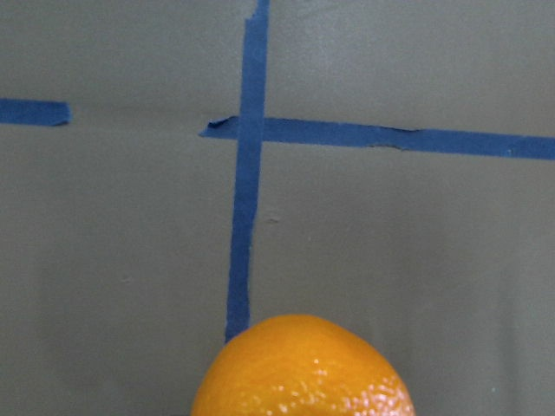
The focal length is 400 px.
Measured in 3D, the distance from the point at <394, 281> to the point at <121, 258> is 0.11m.
Measured in 3D, the distance from the point at <512, 396> to the point at <61, 362> is 0.19m.
Measured in 3D, the distance from the point at <120, 398> to the point at <138, 150> is 0.10m.
The point at <427, 193> lies at roughly 0.17m from the camera.
Seen from the camera, the point at <394, 281> lies at a depth of 0.17m.
The distance from the camera to the point at <120, 398> is 0.16m.
